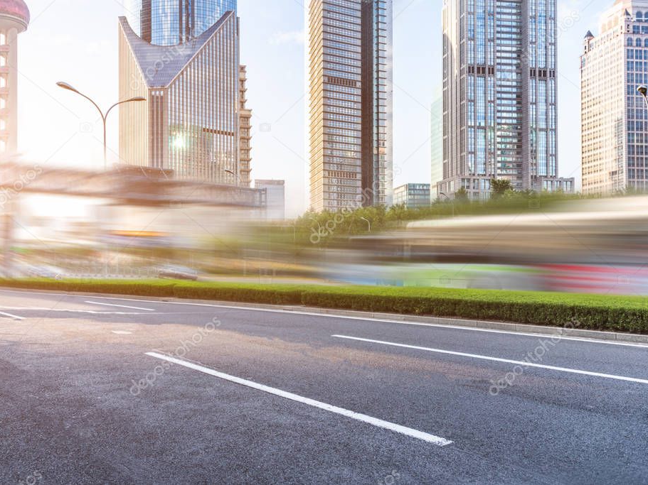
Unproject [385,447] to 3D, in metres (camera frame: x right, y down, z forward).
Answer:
(0.51, 1.70, 4.07)

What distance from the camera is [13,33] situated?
6496cm

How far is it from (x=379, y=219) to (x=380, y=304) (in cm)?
1607

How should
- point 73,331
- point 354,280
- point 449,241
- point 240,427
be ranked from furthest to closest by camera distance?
point 354,280 > point 449,241 > point 73,331 > point 240,427

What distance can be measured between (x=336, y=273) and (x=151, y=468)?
21797 millimetres

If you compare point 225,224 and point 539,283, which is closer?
point 539,283

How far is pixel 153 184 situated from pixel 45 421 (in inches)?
930

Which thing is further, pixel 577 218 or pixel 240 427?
pixel 577 218

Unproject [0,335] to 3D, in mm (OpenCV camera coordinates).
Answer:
(-6671, 1921, 10020)

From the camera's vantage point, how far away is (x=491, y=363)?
7275mm

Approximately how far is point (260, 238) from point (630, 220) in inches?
758

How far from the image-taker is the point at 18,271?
30658 mm

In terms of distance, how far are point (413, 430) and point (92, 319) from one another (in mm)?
10730

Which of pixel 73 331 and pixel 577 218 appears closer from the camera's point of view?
pixel 73 331

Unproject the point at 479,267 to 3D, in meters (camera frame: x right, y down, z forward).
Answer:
(5.27, 0.85, 16.78)

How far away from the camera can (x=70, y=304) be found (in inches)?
691

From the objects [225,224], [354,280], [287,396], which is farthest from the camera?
[225,224]

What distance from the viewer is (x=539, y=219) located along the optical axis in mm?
15138

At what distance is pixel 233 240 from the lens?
27616 mm

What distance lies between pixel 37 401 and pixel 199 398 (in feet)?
5.85

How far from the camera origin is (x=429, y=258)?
62.3 ft

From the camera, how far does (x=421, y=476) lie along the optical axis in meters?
3.55

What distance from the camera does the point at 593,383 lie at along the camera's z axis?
614 centimetres
